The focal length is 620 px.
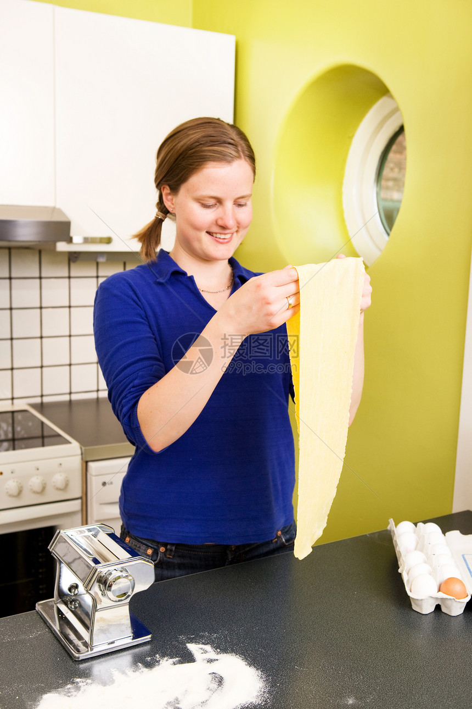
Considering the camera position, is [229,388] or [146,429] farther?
[229,388]

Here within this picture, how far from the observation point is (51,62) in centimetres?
176

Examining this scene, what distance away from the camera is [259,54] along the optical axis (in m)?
1.94

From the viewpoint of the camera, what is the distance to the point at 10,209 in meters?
1.76

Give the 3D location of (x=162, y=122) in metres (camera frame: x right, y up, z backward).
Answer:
(-0.23, 0.73, -1.95)

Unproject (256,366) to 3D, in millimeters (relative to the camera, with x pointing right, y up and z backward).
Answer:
(35, -20, -1064)

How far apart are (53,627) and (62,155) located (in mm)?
1459

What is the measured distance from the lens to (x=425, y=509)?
1.37 meters

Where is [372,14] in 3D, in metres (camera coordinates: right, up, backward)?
(0.32, 0.80, -1.45)

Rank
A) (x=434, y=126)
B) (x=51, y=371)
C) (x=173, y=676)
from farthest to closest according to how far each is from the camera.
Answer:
(x=51, y=371) > (x=434, y=126) > (x=173, y=676)

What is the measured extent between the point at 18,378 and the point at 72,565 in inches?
62.5

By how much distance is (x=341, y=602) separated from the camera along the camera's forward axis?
0.81m

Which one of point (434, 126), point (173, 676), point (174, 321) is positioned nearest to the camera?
point (173, 676)

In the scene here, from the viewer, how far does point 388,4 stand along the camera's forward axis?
1400 mm

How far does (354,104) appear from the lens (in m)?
1.68

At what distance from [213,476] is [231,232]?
1.32ft

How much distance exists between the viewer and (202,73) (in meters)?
1.98

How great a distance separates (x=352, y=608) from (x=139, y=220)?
1.47 m

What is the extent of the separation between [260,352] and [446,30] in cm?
78

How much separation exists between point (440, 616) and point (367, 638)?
0.12 m

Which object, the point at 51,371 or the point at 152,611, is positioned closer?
the point at 152,611

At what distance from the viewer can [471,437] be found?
126 centimetres

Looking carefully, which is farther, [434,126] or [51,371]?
[51,371]
